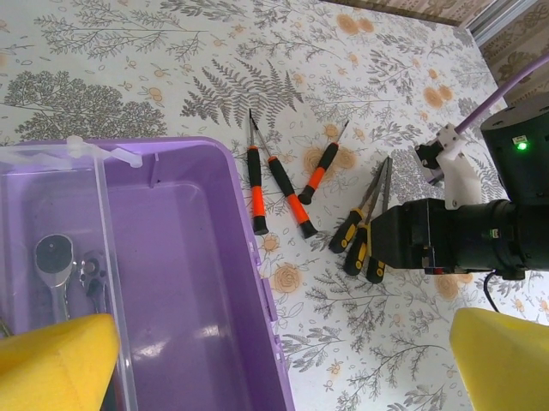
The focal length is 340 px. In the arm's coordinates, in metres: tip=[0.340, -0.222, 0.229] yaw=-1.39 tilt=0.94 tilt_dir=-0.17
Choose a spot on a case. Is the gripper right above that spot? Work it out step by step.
Case: at (267, 300)
Going straight down, the gripper lands at: (174, 344)
Error right in the picture ~ 0.052 m
Error up in the picture ~ 0.027 m
Picture right, in the arm's axes = (cos(yaw), sin(yaw)) = (cos(-1.39), sin(-1.39)) = (0.180, -0.984)
Picture up, in the arm's axes = (-sin(yaw), cos(yaw)) = (0.984, 0.180)
Move = error right * picture right + error up * picture up = 0.052 * (0.180, -0.984) + 0.027 * (0.984, 0.180) = (0.036, -0.046) m
Target = tip + move = (0.340, -0.222) + (0.036, -0.046) = (0.376, -0.268) m
Distance to move = sqrt(0.036**2 + (-0.046)**2) = 0.058 m
Lined up (within 0.02 m)? 0.058 >= 0.02, so no
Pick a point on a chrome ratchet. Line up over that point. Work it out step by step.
Chrome ratchet: at (54, 258)
Going straight down, the gripper lands at: (174, 344)
Error right in the picture ~ -0.094 m
Error up in the picture ~ 0.058 m
Picture right, in the arm's axes = (cos(yaw), sin(yaw)) = (cos(-1.39), sin(-1.39)) = (0.180, -0.984)
Picture up, in the arm's axes = (-sin(yaw), cos(yaw)) = (0.984, 0.180)
Move = error right * picture right + error up * picture up = -0.094 * (0.180, -0.984) + 0.058 * (0.984, 0.180) = (0.040, 0.103) m
Target = tip + move = (0.340, -0.222) + (0.040, 0.103) = (0.380, -0.119) m
Distance to move = sqrt(0.040**2 + 0.103**2) = 0.110 m
Lined up to begin with (within 0.02 m)? 0.110 >= 0.02, so no
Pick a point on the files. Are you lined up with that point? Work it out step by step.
Files: at (356, 244)
Going straight down, the gripper lands at: (174, 344)
Error right in the picture ~ 0.182 m
Error up in the picture ~ 0.101 m
Picture right, in the arm's axes = (cos(yaw), sin(yaw)) = (cos(-1.39), sin(-1.39)) = (0.180, -0.984)
Picture up, in the arm's axes = (-sin(yaw), cos(yaw)) = (0.984, 0.180)
Move = error right * picture right + error up * picture up = 0.182 * (0.180, -0.984) + 0.101 * (0.984, 0.180) = (0.132, -0.161) m
Target = tip + move = (0.340, -0.222) + (0.132, -0.161) = (0.472, -0.383) m
Distance to move = sqrt(0.132**2 + (-0.161)**2) = 0.208 m
Lined up (within 0.02 m)? 0.208 >= 0.02, so no
